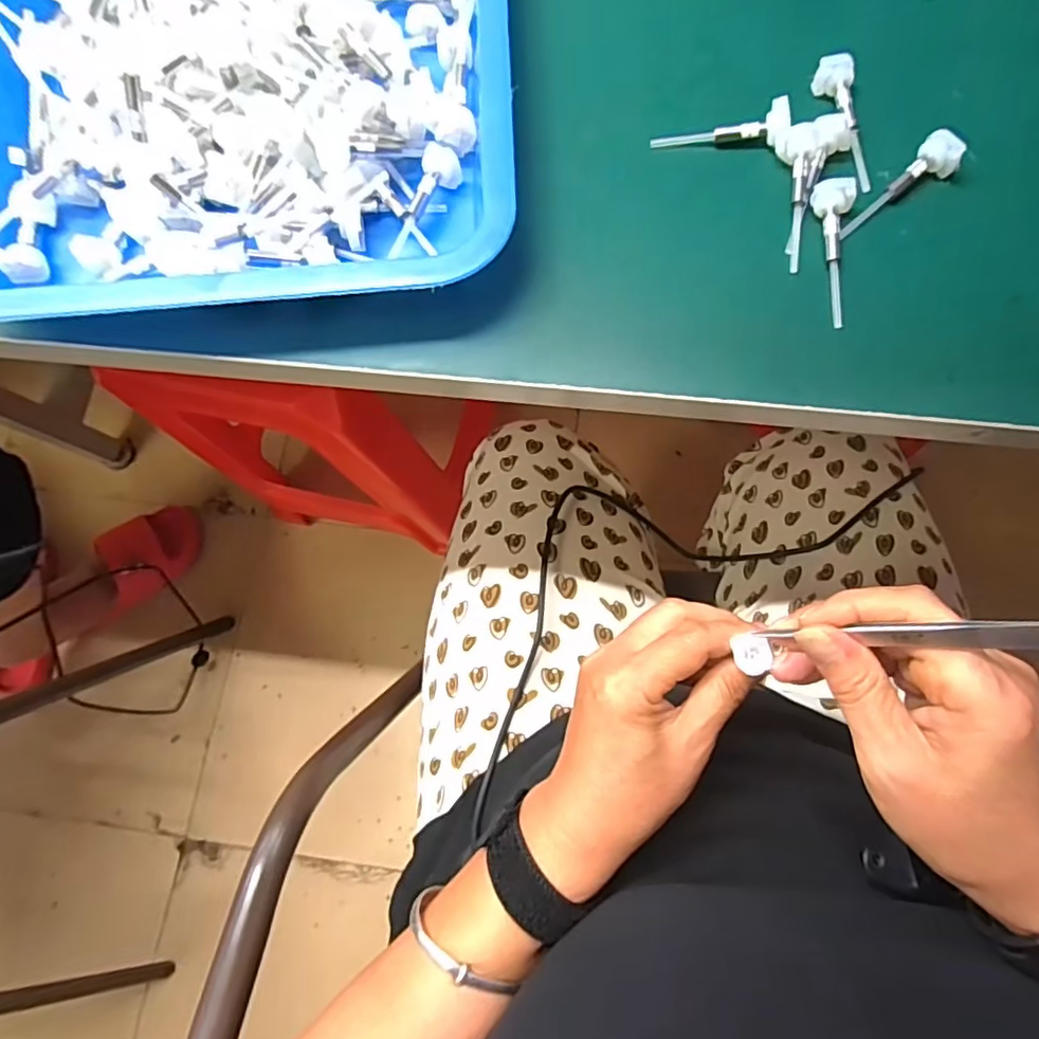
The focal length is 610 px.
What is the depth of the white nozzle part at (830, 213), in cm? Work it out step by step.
Opposite edges: (849, 176), (833, 328)
True size ≈ 6.8 cm
Size in pixels = √((849 − 833)² + (328 − 176)²) = 153 px
Depth = focal length × true size / size in pixels = 610 × 6.8 / 153 = 27.1 cm
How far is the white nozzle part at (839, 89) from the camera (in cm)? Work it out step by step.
Opposite edges: (843, 52), (862, 192)
True size ≈ 6.7 cm
Size in pixels = √((862 − 843)² + (192 − 52)²) = 141 px
Depth = focal length × true size / size in pixels = 610 × 6.7 / 141 = 29.0 cm
